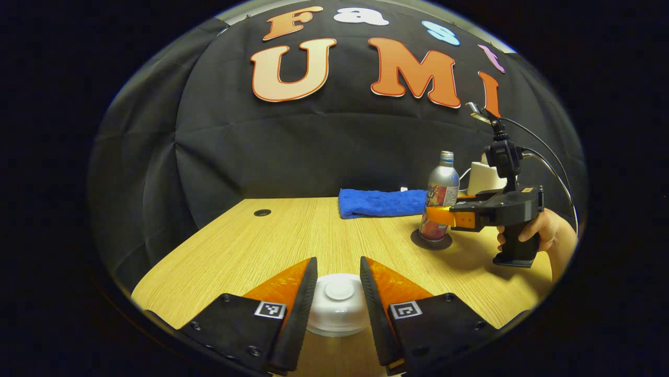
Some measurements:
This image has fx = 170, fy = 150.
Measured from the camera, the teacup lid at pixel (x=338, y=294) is 4.6 inches away.
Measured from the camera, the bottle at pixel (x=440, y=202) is 10.1 inches away.
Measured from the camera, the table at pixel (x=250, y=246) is 12.2 inches away.
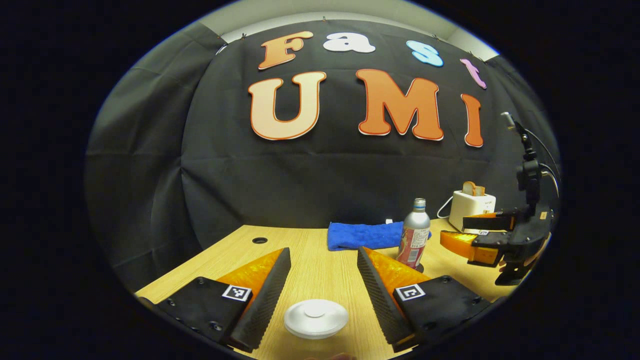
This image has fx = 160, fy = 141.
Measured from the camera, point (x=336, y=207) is 24.0 inches away.
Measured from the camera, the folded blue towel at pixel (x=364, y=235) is 18.8 inches away.
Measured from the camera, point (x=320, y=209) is 24.3 inches away.
